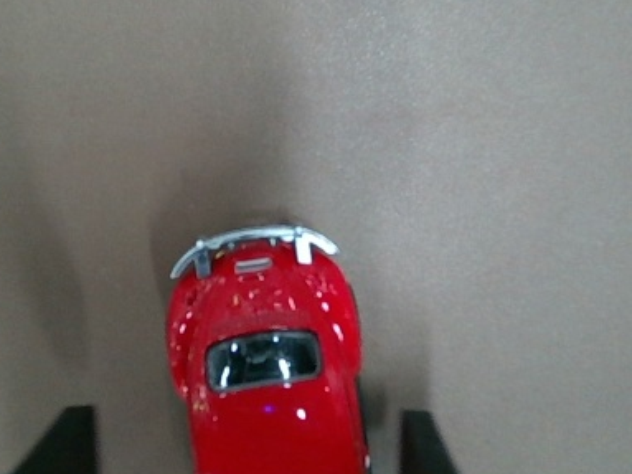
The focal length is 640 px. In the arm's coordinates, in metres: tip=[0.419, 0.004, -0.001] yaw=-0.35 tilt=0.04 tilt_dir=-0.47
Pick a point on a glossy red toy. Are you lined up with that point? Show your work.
Glossy red toy: at (273, 441)
Spot straight below the gripper: (254, 436)
Gap right in the picture ≈ 0.005 m
Gap up in the picture ≈ 0.013 m
Picture right, in the arm's axes = (cos(yaw), sin(yaw)) = (cos(-0.35), sin(-0.35)) = (0.939, -0.343)
Picture up, in the arm's axes = (-sin(yaw), cos(yaw)) = (0.343, 0.939)
Move = gap right · picture right + gap up · picture up = 0.005 · (0.939, -0.343) + 0.013 · (0.343, 0.939) = (0.009, 0.010) m
New position = tip + move = (0.419, 0.004) + (0.009, 0.010) = (0.428, 0.014) m
Distance to move = √(0.009² + 0.010²) = 0.013 m
Lined up (within 0.02 m)? 0.013 < 0.02, so yes
